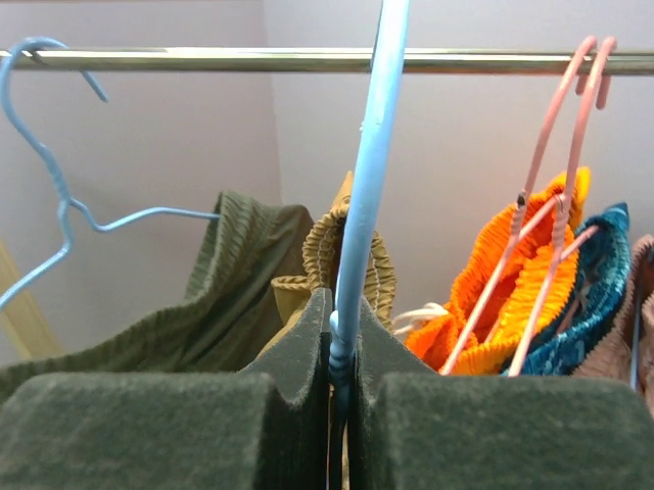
From the camera's point of view, is the clothes rail seen at <535, 61> more than 9 inches away?
=> no
So how far away from us is the orange shorts seen at <515, 276> in this picture?
=> about 12.7 inches
What's the distance from my viewpoint to the point at <577, 31>?
=> about 17.9 inches
